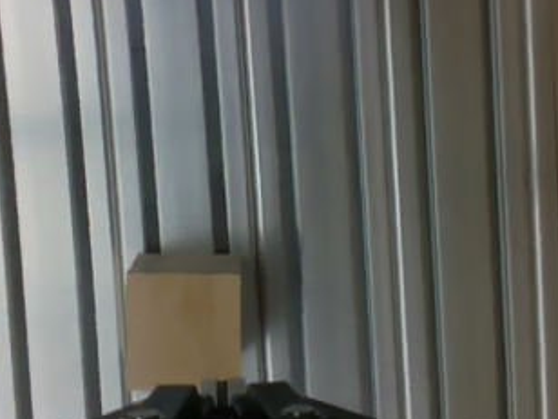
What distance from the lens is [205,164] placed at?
467 mm

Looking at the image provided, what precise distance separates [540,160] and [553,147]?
10 mm

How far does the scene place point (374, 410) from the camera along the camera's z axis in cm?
48.6

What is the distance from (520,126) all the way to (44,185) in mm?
276

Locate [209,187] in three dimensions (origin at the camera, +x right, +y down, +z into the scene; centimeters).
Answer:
(-4.0, -1.3, 46.9)

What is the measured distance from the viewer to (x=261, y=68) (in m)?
0.463

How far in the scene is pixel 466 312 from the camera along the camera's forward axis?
1.598ft

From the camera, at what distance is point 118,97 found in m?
0.459

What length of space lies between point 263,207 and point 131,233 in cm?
7.8

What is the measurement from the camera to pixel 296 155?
1.543 ft

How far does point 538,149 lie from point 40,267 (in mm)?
294

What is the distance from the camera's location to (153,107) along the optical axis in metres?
0.461

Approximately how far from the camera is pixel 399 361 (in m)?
0.490

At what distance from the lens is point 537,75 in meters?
0.474

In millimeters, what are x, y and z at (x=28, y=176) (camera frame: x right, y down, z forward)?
(-143, -19, 460)

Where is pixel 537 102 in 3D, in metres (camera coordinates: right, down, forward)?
(0.148, -0.062, 0.476)

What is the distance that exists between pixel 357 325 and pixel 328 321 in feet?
0.056

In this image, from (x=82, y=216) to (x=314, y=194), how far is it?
0.440 feet
